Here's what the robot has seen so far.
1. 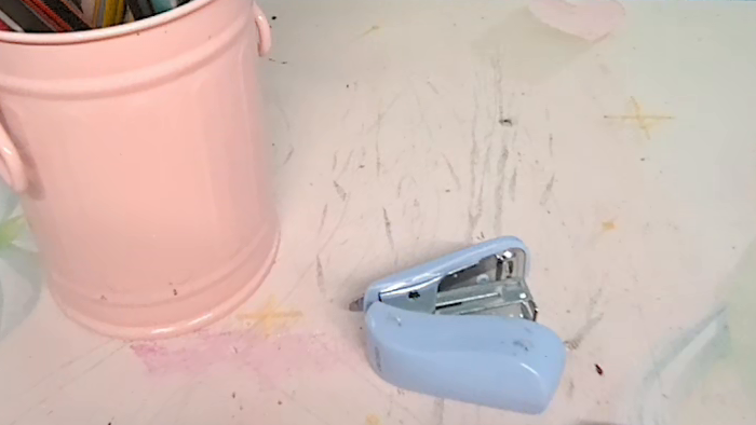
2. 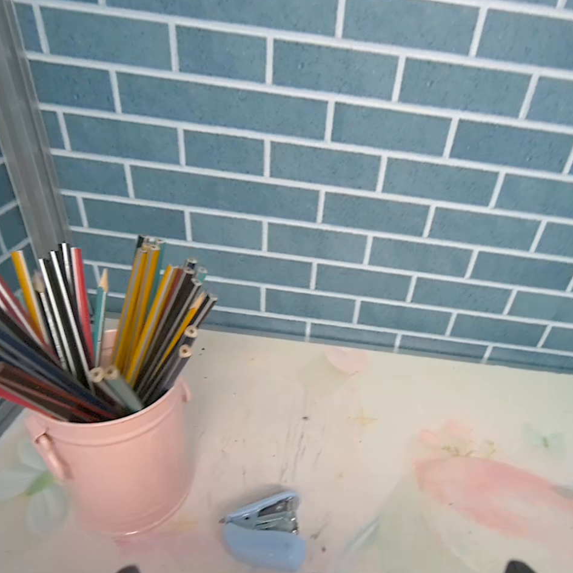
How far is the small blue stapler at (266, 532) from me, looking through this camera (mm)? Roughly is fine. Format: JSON {"value_mm": 298}
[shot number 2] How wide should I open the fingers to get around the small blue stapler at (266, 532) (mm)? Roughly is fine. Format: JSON {"value_mm": 56}
